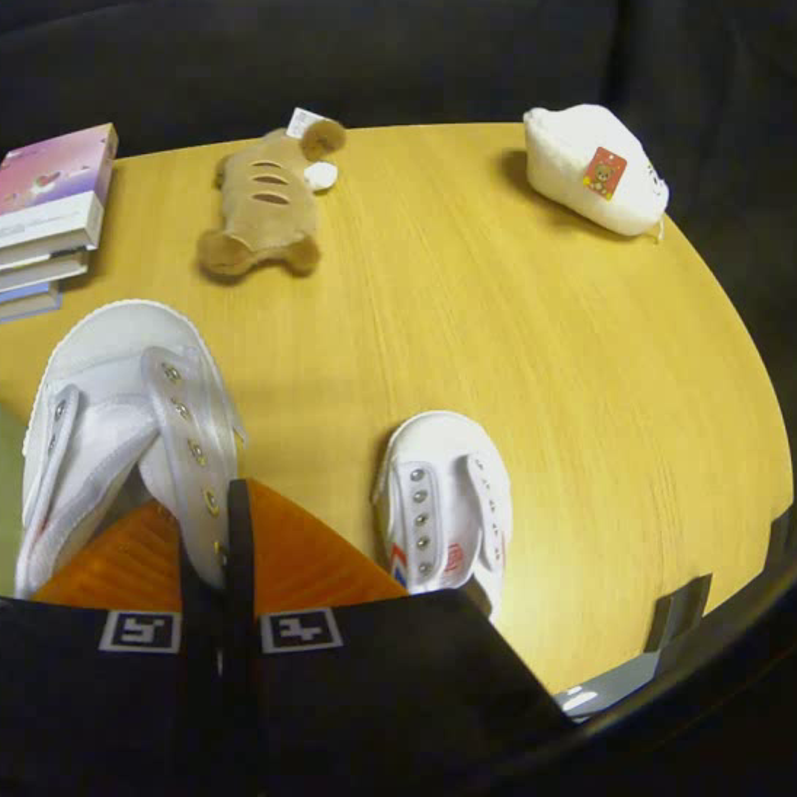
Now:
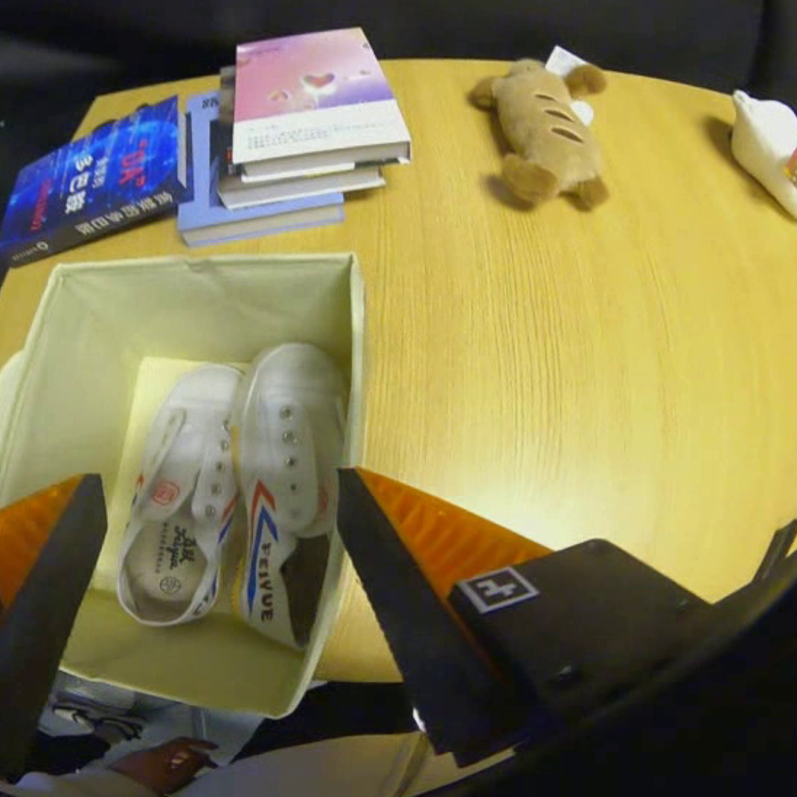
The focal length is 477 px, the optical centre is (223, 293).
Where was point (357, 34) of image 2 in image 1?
[106, 129]
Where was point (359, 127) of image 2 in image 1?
[52, 220]
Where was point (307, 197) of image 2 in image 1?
[23, 287]
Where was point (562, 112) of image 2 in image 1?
[276, 177]
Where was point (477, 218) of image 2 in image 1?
[182, 296]
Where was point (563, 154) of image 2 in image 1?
[259, 220]
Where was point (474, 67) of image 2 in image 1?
[235, 148]
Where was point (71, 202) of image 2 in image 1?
out of view
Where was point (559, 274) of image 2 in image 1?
[254, 342]
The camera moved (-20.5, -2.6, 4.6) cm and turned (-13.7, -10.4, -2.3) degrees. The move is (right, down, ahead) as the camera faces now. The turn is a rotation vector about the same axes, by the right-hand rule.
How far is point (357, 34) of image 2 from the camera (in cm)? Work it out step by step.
In image 1: (106, 129)
Lens distortion: too large to triangulate
Depth: about 47.9 cm
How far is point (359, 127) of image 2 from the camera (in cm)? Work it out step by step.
In image 1: (52, 220)
Lens distortion: too large to triangulate
Depth: about 38.6 cm
